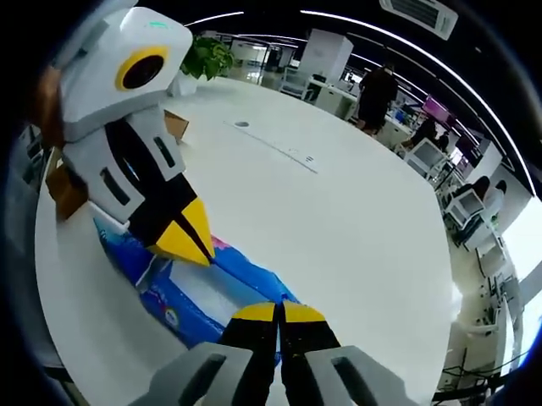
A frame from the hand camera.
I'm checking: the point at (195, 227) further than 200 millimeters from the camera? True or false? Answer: False
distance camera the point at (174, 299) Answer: About 104 millimeters
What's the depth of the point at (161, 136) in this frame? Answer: About 96 millimeters
